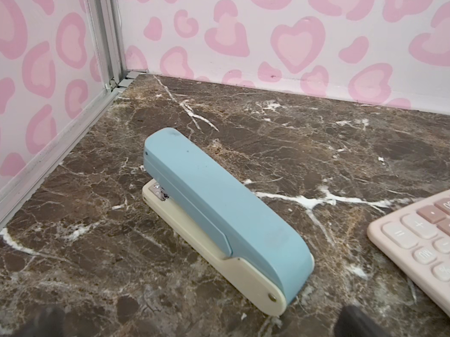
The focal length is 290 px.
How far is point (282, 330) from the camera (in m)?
0.191
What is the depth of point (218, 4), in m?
0.415
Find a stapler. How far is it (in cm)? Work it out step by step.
Position in the image: (213, 212)
Endpoints: (144, 146), (299, 291)
Size in pixels = √((299 - 144)² + (291 - 146)²) = 212 px
Actual size ≈ 14.3 cm
Distance = focal length · actual size / size in pixels = 290 · 14.3 / 212 = 19.6 cm
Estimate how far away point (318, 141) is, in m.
0.339
